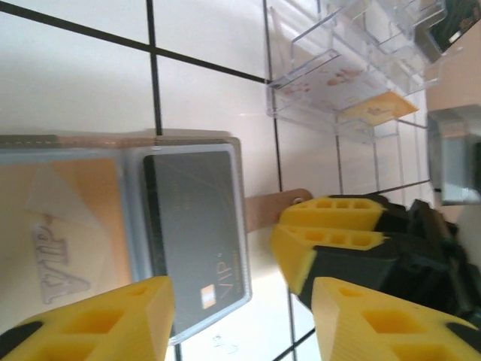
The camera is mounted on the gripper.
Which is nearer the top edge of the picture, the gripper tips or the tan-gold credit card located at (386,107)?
The tan-gold credit card located at (386,107).
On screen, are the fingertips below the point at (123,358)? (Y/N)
N.
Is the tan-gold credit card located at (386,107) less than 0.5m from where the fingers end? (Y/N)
Y.
